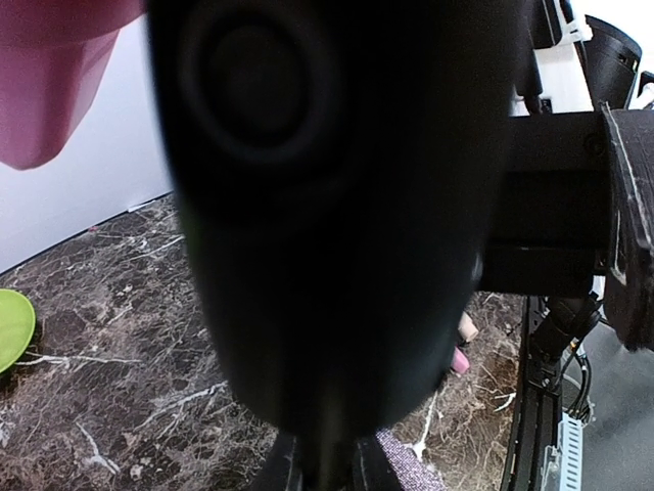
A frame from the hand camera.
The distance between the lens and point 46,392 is 276mm.
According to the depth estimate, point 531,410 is 386mm from the camera.
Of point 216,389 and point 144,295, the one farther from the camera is point 144,295.
